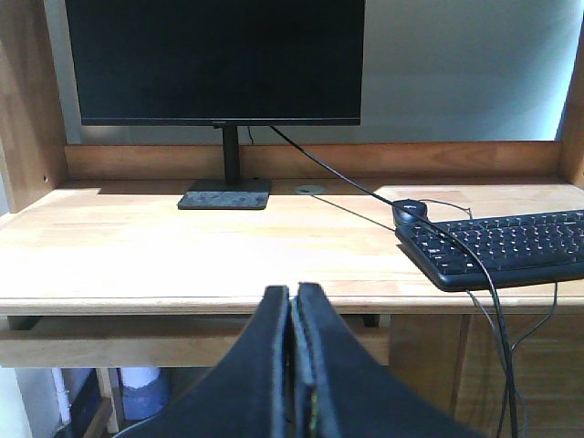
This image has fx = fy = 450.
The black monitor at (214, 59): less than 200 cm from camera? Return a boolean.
True
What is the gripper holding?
Nothing that can be seen.
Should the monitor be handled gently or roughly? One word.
Gently
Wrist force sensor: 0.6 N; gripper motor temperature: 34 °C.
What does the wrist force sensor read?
0.6 N
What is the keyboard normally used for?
It is used for typing text and commands into a computer.
